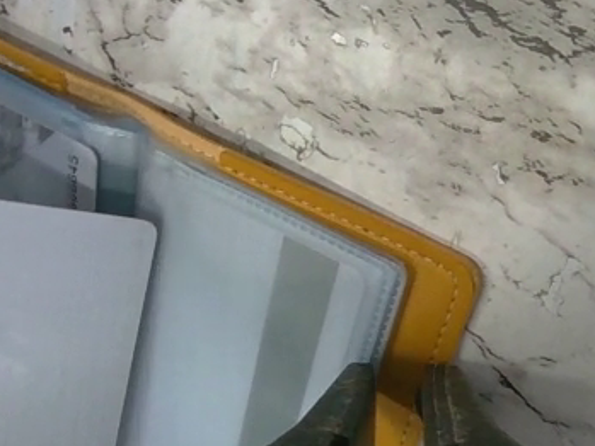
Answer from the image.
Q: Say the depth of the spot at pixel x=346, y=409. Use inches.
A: 4.4
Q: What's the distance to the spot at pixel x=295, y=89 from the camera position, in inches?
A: 5.8
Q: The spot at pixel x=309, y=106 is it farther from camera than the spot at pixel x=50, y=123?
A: no
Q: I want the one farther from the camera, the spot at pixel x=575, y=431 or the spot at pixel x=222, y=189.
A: spot at pixel x=222, y=189
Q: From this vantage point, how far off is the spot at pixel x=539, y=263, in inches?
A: 5.0
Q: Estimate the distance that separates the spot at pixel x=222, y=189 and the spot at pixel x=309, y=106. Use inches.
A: 1.0
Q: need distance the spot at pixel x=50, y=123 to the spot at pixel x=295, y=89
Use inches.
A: 2.2
